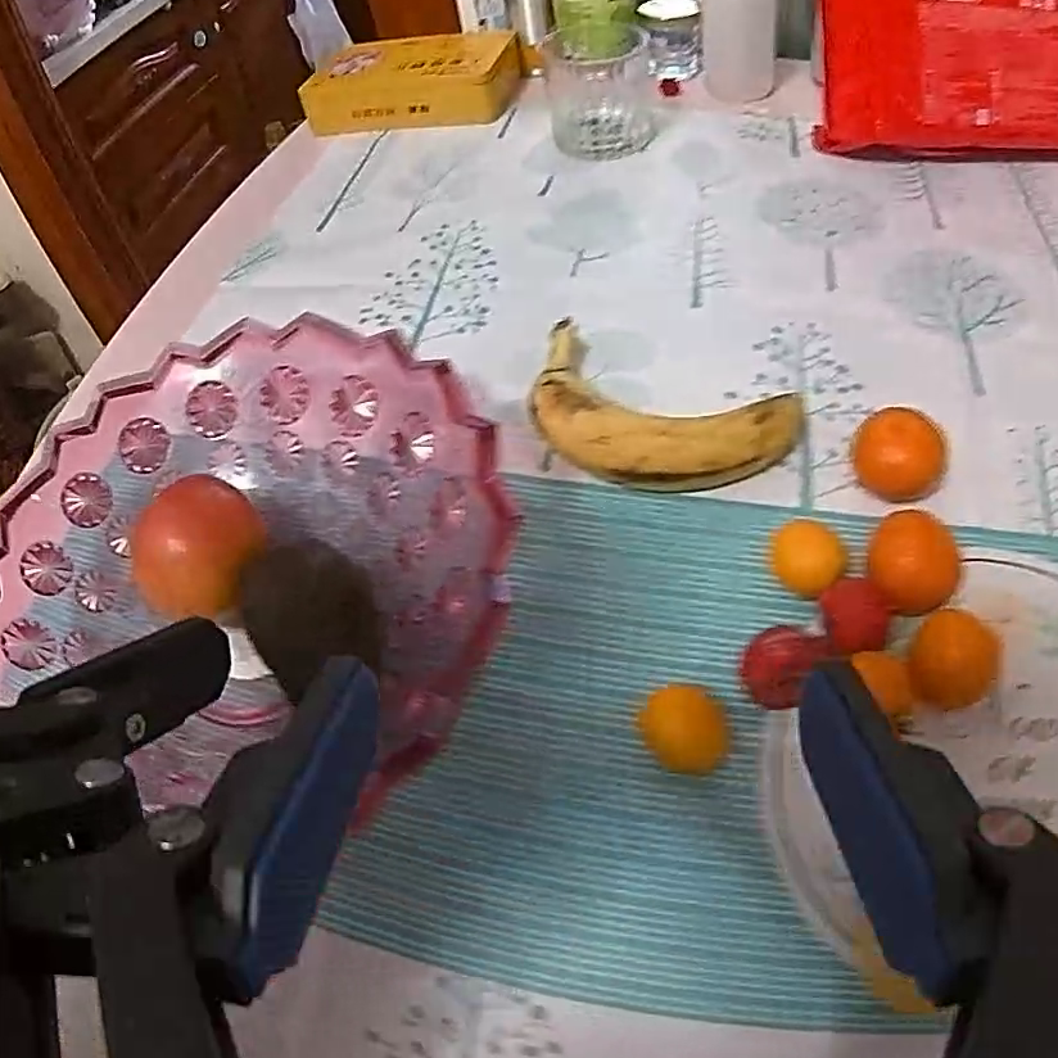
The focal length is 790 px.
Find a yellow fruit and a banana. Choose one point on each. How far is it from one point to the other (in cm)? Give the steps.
Yellow fruit: at (682, 718), depth ≈ 28.0 cm
Banana: at (646, 452), depth ≈ 35.7 cm
Difference in the image plane ≈ 10.0 cm
Depth difference = 35.7 − 28.0 = 7.7 cm
Distance = √(difference in the image plane² + depth difference²) = √(10.0² + 7.7²) = 12.6 cm
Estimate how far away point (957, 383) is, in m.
0.403
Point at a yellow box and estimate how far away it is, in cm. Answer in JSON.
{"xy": [460, 75], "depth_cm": 58.8}
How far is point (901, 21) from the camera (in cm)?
46.5
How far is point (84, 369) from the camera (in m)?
1.339
